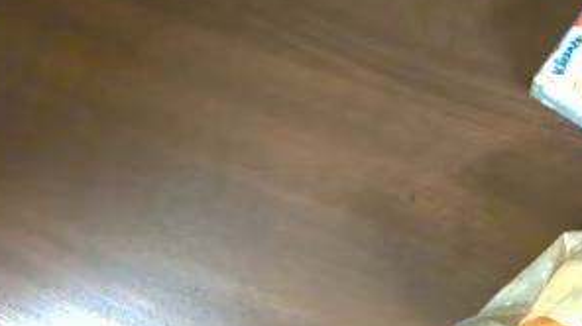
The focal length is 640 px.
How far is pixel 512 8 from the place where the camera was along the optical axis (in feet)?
1.437

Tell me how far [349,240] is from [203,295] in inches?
4.63

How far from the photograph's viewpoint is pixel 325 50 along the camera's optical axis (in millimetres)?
479

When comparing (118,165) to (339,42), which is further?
(118,165)

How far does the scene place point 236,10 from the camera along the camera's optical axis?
0.505 m

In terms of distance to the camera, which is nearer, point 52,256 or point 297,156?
point 297,156

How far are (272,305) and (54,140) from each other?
0.226 m

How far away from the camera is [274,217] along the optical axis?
47.9cm

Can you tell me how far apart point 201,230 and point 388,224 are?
0.467 feet

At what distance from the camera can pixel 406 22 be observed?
18.17 inches

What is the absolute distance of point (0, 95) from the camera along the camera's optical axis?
1.857 feet

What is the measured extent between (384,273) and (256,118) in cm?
15.0

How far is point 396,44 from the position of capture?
46.2 centimetres

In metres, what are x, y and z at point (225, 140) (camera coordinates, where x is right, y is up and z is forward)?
(-0.048, 0.018, 0.497)

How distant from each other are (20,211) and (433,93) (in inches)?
13.48

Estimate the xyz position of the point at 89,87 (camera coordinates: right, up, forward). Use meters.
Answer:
(-0.159, 0.061, 0.540)

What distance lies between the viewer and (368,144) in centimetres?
46.2

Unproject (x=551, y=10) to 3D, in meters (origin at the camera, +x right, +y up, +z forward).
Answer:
(0.185, 0.108, 0.429)

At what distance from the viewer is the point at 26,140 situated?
55.4 cm

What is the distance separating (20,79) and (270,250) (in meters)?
0.260

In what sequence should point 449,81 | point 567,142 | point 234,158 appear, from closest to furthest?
point 567,142 → point 449,81 → point 234,158

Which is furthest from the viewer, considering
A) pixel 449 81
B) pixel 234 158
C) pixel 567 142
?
pixel 234 158

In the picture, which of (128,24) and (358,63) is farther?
(128,24)
